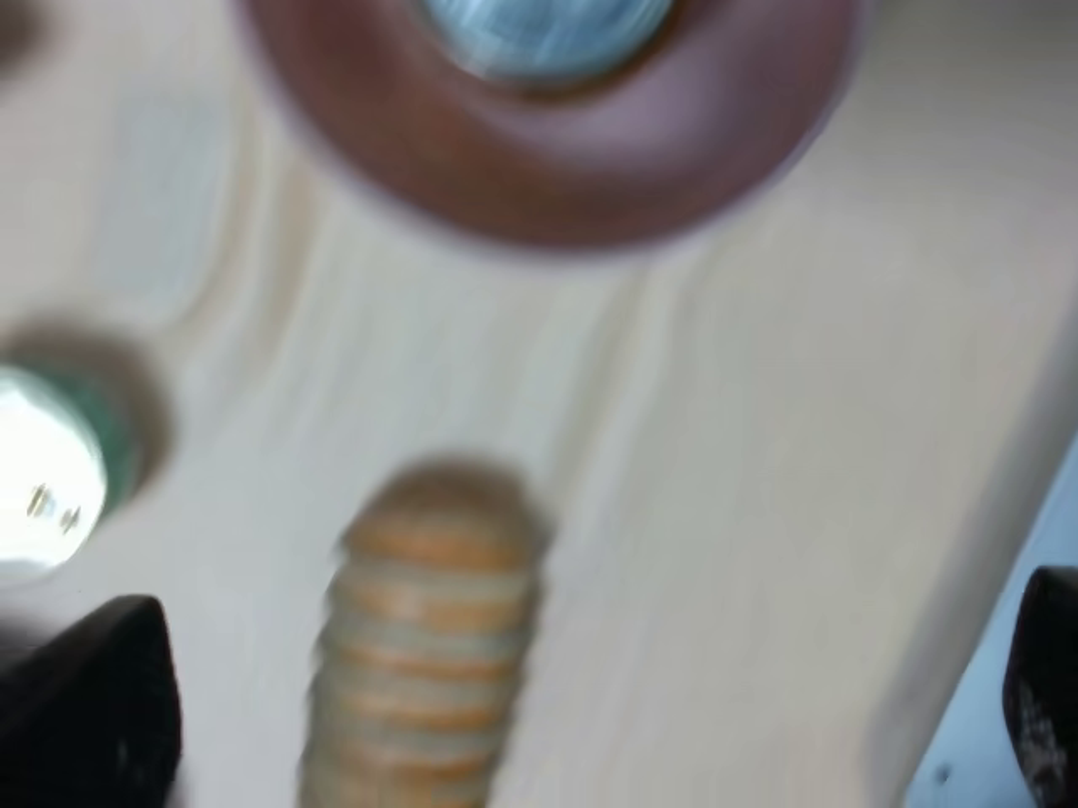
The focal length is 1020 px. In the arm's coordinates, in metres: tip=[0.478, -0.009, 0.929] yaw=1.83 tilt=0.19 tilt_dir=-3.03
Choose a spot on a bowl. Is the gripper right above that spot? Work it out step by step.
Bowl: at (556, 169)
Going straight down, the gripper lands at: (539, 368)
Error right in the picture ≈ 0.006 m
Error up in the picture ≈ 0.061 m
Picture right, in the arm's axes = (cos(yaw), sin(yaw)) = (cos(1.83), sin(1.83)) = (-0.256, 0.967)
Picture up, in the arm's axes = (-sin(yaw), cos(yaw)) = (-0.967, -0.256)
Move = error right × picture right + error up × picture up = 0.006 × (-0.256, 0.967) + 0.061 × (-0.967, -0.256) = (-0.061, -0.010) m
Goal = tip + move = (0.478, -0.009) + (-0.061, -0.010) = (0.417, -0.019) m
Distance to move = √((-0.061)² + (-0.010)²) = 0.062 m
Lined up (within 0.02 m)? 0.062 ≥ 0.02, so no
